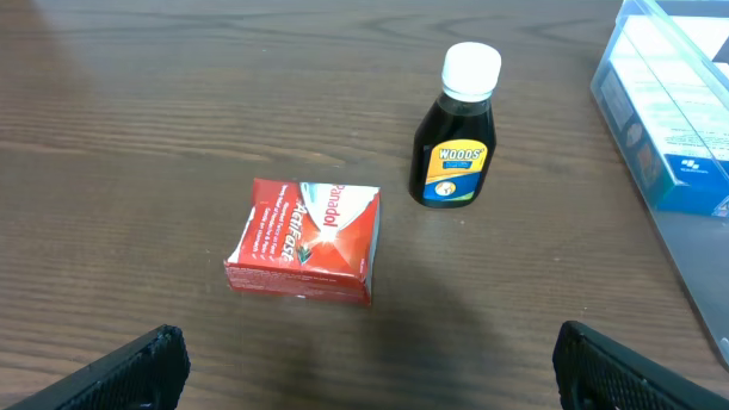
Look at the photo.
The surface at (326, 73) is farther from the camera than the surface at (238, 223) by 131 mm.
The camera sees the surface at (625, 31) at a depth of 313 mm.
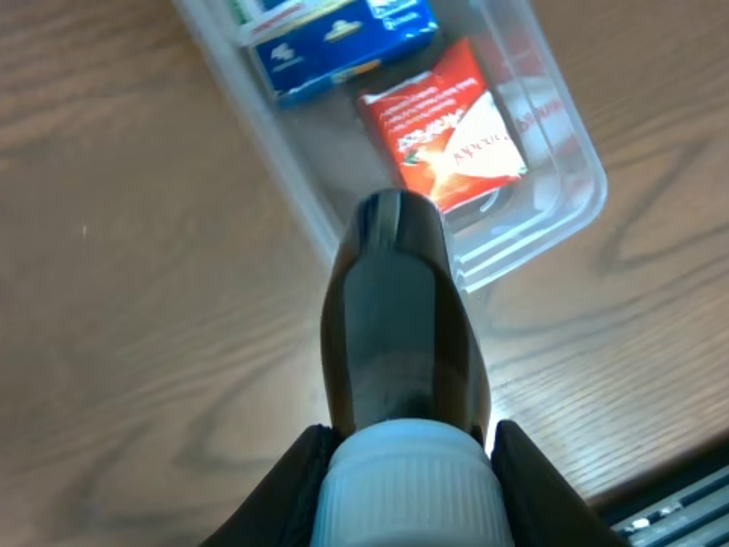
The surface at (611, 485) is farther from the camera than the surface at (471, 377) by 242 mm.
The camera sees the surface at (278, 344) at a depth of 326 mm.
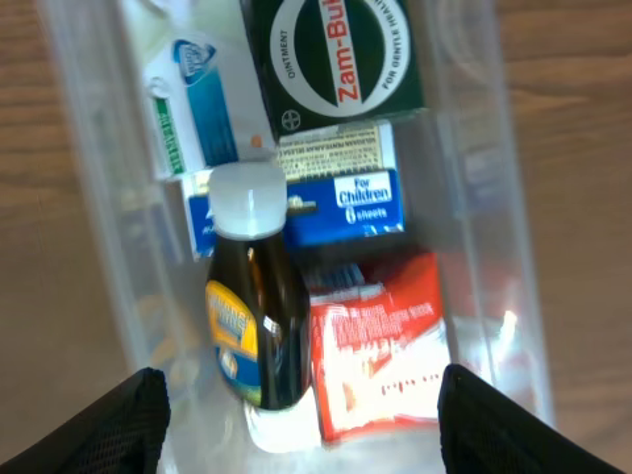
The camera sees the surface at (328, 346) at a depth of 196 mm.
